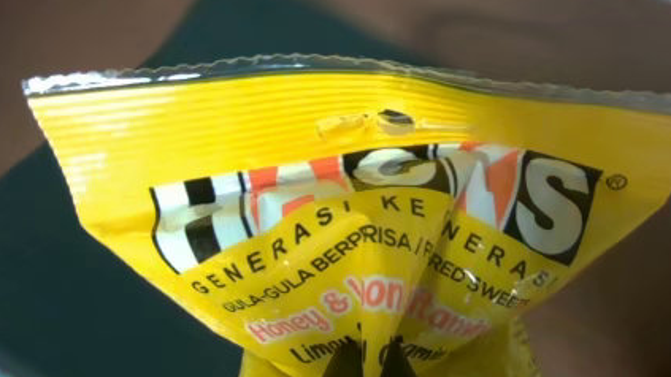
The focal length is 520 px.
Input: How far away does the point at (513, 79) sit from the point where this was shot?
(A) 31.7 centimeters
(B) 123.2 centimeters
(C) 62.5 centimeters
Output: (A)
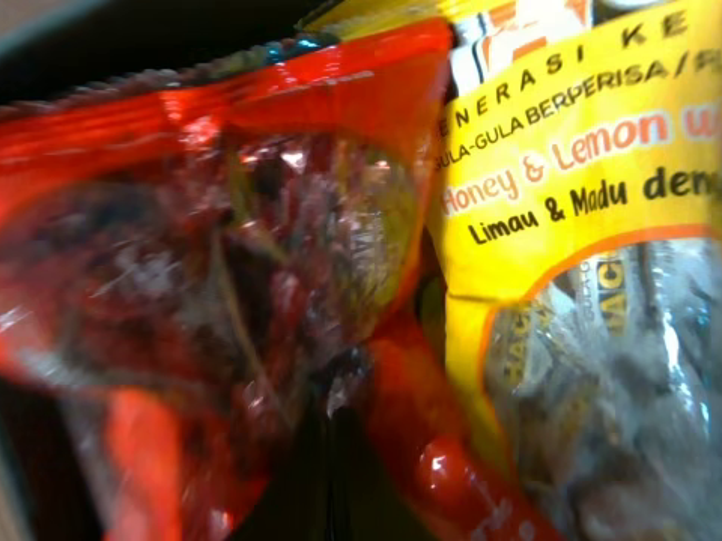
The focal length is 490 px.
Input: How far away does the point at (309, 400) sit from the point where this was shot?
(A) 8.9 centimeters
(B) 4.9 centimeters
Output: (A)
